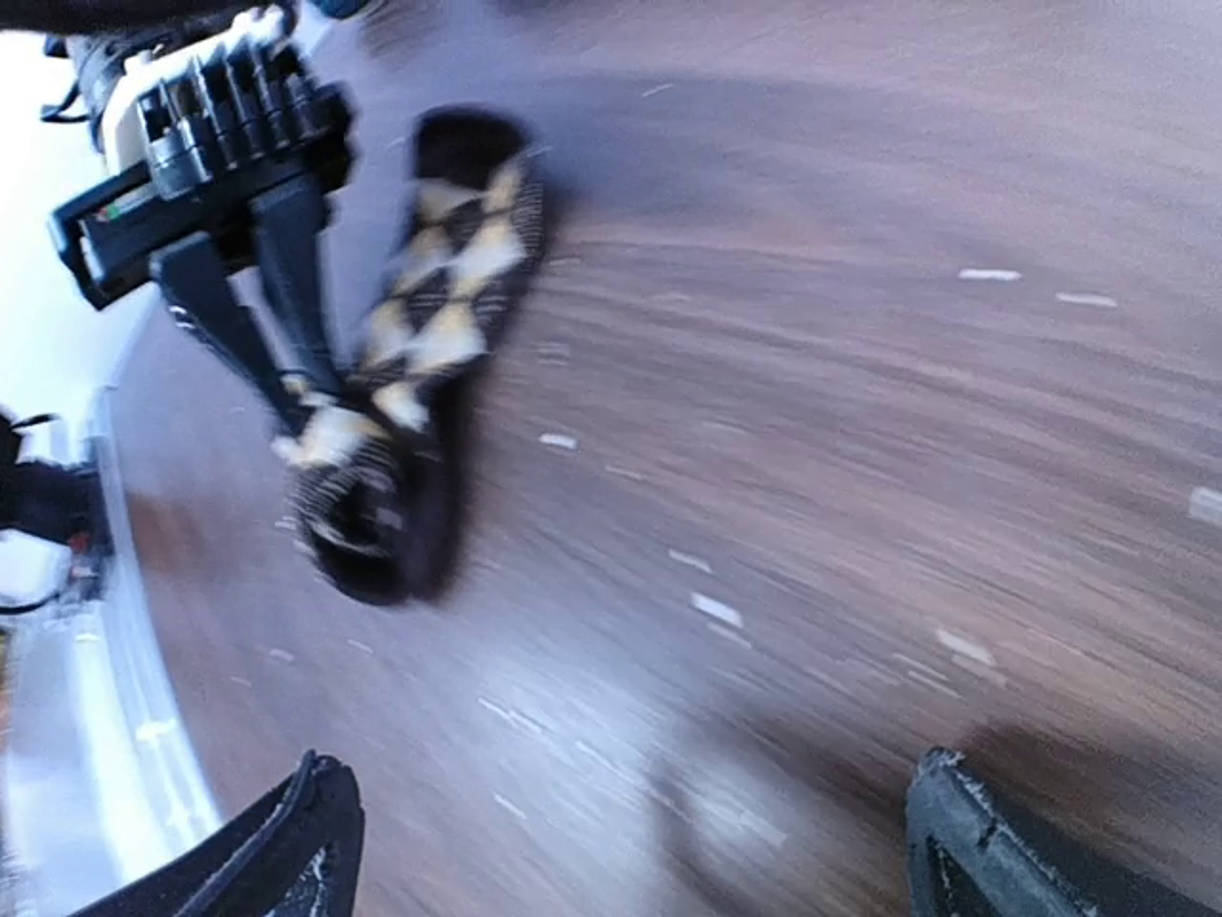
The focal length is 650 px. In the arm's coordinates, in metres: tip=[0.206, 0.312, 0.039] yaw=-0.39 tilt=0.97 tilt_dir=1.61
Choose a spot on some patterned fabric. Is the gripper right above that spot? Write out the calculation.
Patterned fabric: at (468, 249)
Spot straight below the gripper: (711, 785)
Gap right in the image ≈ -0.069 m
Gap up in the image ≈ 0.158 m
Image right, in the arm's axes = (cos(yaw), sin(yaw)) = (cos(-0.39), sin(-0.39)) = (0.925, -0.380)
Image up, in the arm's axes = (-sin(yaw), cos(yaw)) = (0.380, 0.925)
Move = gap right * image right + gap up * image up = -0.069 * (0.925, -0.380) + 0.158 * (0.380, 0.925) = (-0.004, 0.172) m
Target = tip + move = (0.206, 0.312) + (-0.004, 0.172) = (0.202, 0.484) m
Distance to move = sqrt((-0.004)^2 + 0.172^2) = 0.172 m
Lined up (within 0.02 m)? 0.172 >= 0.02, so no
